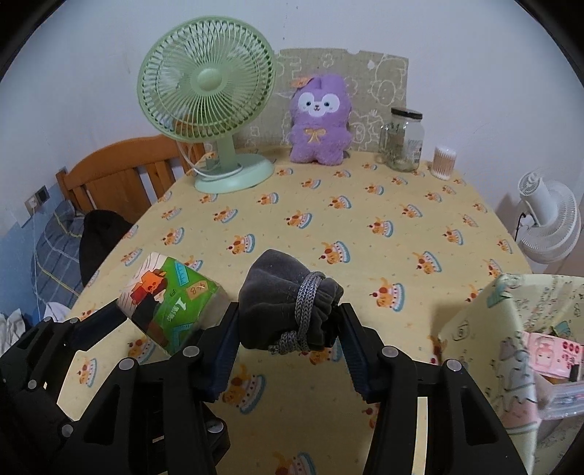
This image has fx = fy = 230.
What width must the gripper clear to close on the dark grey drawstring pouch at <284, 303> in inches?
2.0 inches.

Could you tell me how far apart the dark grey drawstring pouch at <284, 303> and the purple plush toy at <319, 120> really are in inches?
16.9 inches.

Is the beige patterned board at <379, 84> farther from the camera than the pale green desk fan at <208, 109>, or is it the other way around?
The beige patterned board.

How far is the pale green desk fan at <208, 109> to the fabric storage box at <474, 325> in inches?
15.2 inches.

